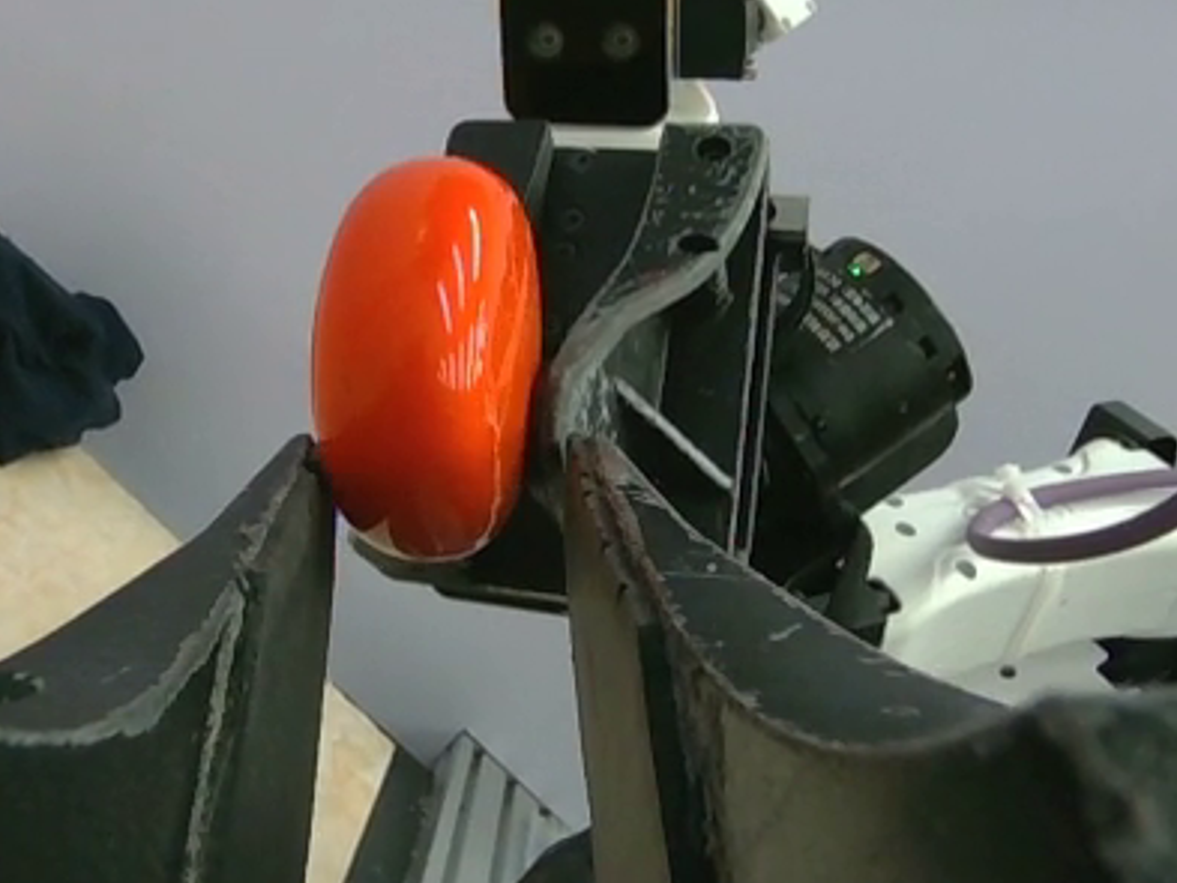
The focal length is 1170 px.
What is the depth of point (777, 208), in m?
0.254
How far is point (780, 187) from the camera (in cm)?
72.5
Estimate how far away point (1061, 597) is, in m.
0.396
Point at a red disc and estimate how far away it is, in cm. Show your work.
Position in the image: (423, 363)
Edges: (426, 160), (426, 558)
Size in pixels = 558 − 160 = 398 px
Physical size ≈ 4.9 cm
Distance from the camera = focal length × physical size ÷ size in pixels = 1170 × 4.9 ÷ 398 = 14.4 cm
